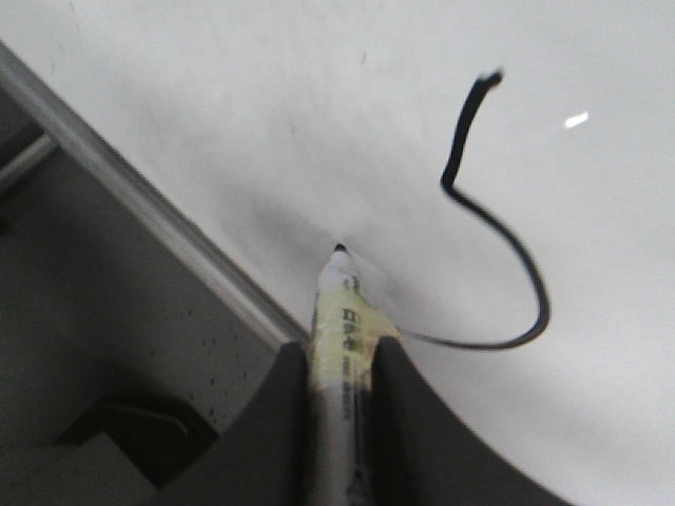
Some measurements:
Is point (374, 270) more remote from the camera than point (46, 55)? No
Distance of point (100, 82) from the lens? 236 millimeters
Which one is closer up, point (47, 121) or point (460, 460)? Point (460, 460)
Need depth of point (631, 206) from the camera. 155 millimeters
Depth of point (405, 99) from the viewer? 176 millimeters
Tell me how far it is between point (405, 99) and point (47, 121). 183 millimeters
